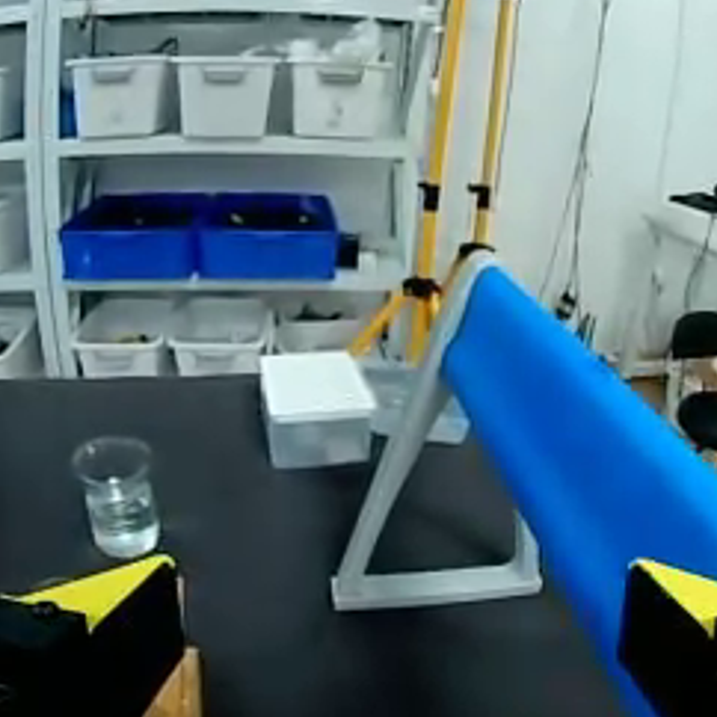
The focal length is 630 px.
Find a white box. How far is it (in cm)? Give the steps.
Location: (318, 404)
Opposite edges: (264, 415), (376, 404)
Apparent size = √((376 - 264)² + (415 - 404)²) = 113 px
Real size ≈ 10.9 cm
Distance from the camera = focal length × real size / apparent size = 630 × 10.9 / 113 = 60.8 cm
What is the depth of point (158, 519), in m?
0.510
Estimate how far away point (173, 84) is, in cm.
164.8
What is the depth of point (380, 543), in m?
0.515
